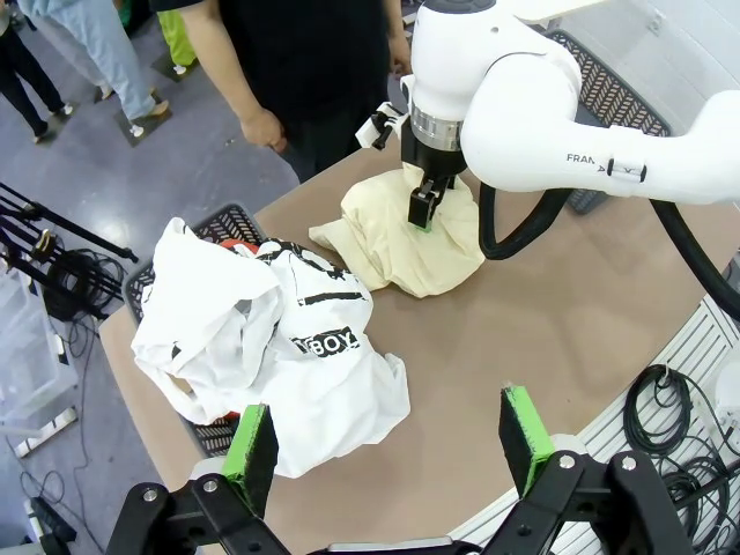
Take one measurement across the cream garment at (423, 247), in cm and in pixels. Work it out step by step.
Physical size ≈ 21.5 cm
Opposite edges: (359, 182), (460, 284)
Apparent size = √((460 - 359)² + (284 - 182)²) = 144 px
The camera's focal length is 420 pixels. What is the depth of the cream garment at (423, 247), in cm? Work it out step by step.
Distance = focal length · physical size / apparent size = 420 · 21.5 / 144 = 62.7 cm
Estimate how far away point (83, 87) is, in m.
2.19
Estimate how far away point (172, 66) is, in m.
2.11
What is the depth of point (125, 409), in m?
1.47
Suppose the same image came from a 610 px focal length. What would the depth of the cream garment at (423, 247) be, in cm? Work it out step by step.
Distance = focal length · physical size / apparent size = 610 · 21.5 / 144 = 91.1 cm
